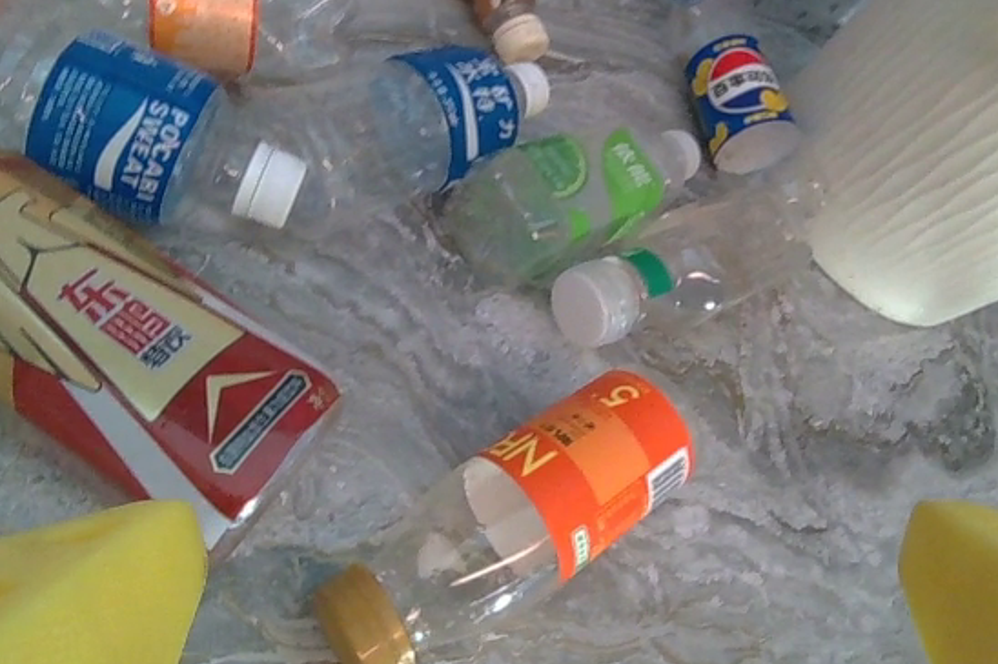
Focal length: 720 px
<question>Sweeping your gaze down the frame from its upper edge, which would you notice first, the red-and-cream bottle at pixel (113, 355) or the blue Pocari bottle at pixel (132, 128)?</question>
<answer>The blue Pocari bottle</answer>
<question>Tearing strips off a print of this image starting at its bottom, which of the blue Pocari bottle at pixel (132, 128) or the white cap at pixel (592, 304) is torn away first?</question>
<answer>The white cap</answer>
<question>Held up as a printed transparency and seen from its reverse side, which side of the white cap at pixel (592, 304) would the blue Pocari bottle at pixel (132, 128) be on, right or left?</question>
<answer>Right</answer>
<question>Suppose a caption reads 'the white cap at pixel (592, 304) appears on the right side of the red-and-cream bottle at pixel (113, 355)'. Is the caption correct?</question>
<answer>Yes</answer>
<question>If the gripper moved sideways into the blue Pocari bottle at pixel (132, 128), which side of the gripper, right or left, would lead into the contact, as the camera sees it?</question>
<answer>Left</answer>
